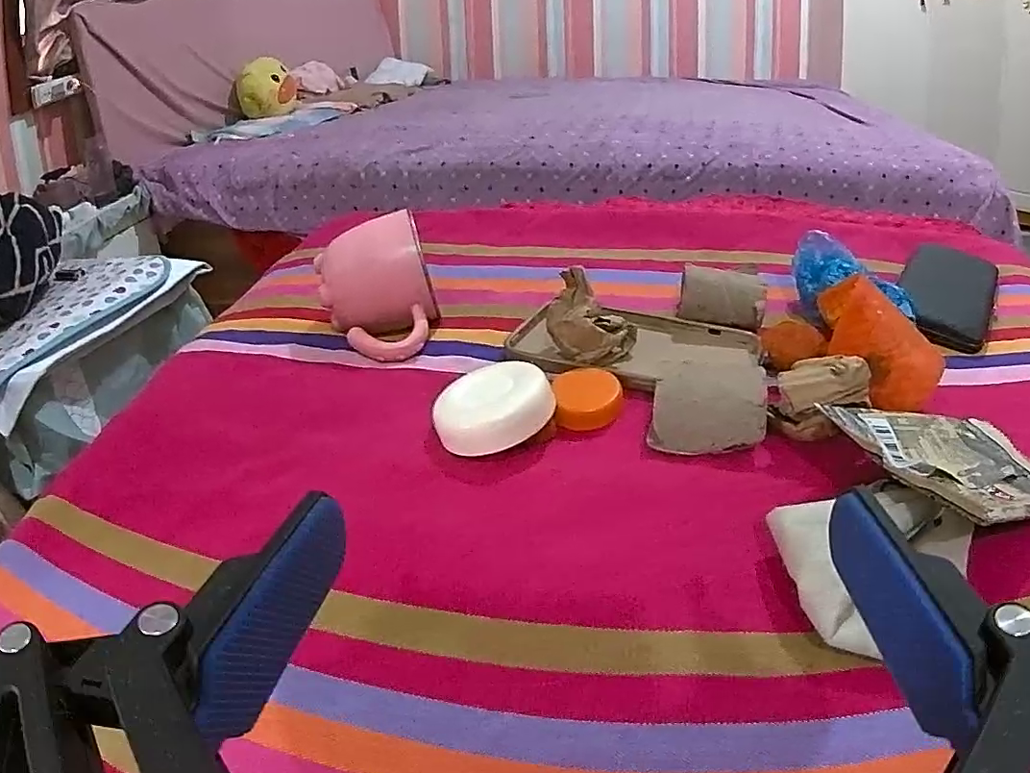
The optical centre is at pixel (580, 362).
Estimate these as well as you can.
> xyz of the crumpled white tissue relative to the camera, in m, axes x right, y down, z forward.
[0.081, 0.082, 0.185]
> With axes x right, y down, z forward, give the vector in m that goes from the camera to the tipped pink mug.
[-0.125, -0.030, 0.357]
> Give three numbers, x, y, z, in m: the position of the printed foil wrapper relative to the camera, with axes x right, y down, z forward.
[0.180, 0.060, 0.241]
